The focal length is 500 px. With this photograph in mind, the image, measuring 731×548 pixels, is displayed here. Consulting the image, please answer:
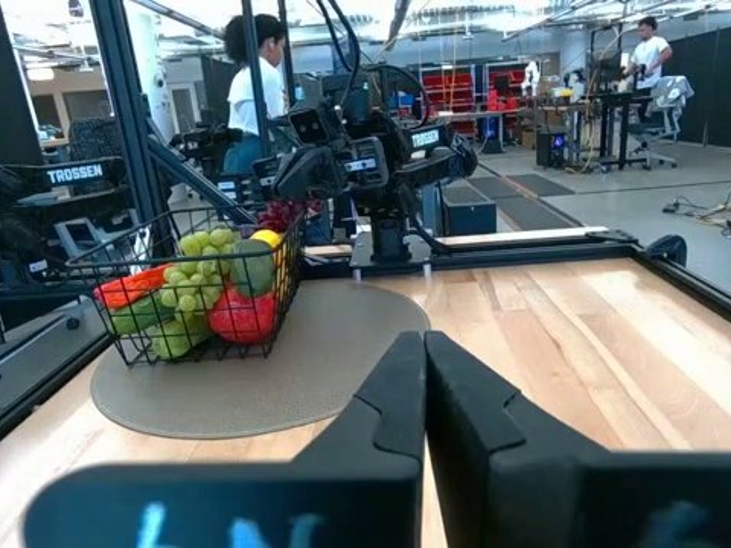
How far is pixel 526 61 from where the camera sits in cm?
544.6

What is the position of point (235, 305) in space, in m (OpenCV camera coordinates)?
(-0.136, 0.033, 0.520)

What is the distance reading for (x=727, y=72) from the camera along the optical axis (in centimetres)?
515.9

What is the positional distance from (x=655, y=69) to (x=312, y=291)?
6086 mm

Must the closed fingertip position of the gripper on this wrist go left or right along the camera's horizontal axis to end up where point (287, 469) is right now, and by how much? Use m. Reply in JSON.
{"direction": "left", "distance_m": 0.018}

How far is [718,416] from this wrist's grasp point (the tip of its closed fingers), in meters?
0.385

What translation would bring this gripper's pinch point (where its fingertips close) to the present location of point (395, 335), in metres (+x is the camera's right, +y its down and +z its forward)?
(0.021, 0.052, 0.454)

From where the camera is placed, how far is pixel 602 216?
4071 mm

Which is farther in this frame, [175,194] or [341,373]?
[175,194]

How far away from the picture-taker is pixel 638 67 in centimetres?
532.6

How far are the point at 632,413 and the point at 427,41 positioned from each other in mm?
5755

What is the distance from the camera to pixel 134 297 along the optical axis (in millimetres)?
531

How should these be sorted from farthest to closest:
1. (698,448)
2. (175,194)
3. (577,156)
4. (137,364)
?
(577,156) > (175,194) > (137,364) > (698,448)

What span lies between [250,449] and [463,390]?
0.357m

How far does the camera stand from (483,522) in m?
0.066

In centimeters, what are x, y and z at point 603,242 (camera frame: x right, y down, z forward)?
(37.4, -4.9, 76.4)

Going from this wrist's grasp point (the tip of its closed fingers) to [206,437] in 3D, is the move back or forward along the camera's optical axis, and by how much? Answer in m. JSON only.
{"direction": "forward", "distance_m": 0.304}

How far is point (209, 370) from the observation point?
1.709ft

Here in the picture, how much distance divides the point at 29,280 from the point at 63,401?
43.9 cm

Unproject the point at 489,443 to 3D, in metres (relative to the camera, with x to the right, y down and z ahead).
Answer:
(0.016, 0.022, 0.062)

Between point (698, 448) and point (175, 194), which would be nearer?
point (698, 448)

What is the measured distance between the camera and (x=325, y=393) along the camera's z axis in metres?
0.459

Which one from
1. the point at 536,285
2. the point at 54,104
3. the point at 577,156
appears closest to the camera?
the point at 536,285

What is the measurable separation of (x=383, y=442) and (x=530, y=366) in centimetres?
45.0

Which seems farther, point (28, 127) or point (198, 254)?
point (28, 127)

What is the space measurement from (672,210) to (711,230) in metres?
0.575

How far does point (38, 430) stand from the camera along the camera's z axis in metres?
0.448
